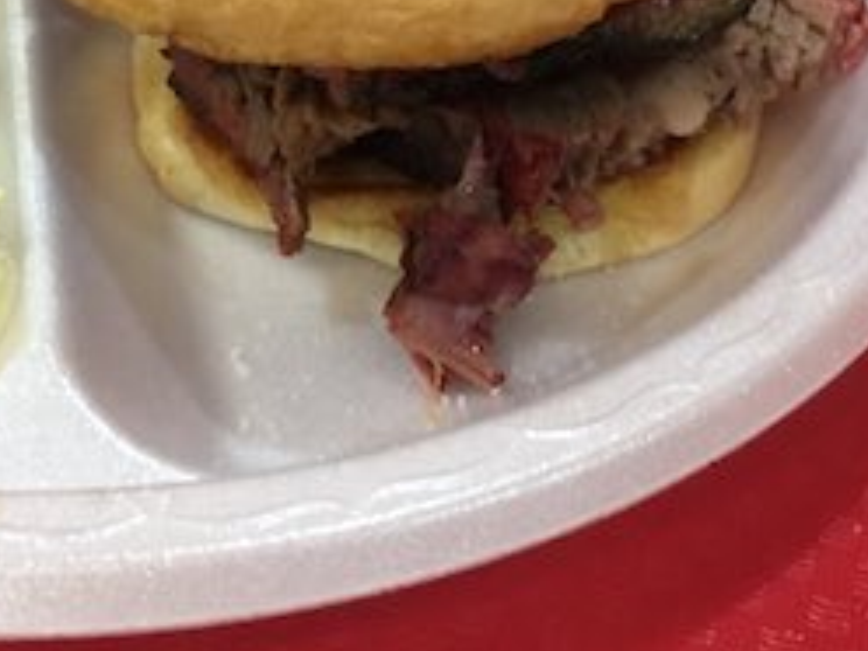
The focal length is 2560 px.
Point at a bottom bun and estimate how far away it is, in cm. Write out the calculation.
Location: (379, 201)
Opposite edges: (141, 152), (722, 208)
Apparent size = √((722 − 141)² + (208 − 152)²) = 584 px
Real size ≈ 9.1 cm
Distance = focal length × real size ÷ apparent size = 2560 × 9.1 ÷ 584 = 39.9 cm
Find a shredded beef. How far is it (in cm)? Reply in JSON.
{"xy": [533, 127], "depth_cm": 38.2}
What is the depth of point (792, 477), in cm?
36.4
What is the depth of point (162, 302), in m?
0.390
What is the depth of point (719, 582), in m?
0.351
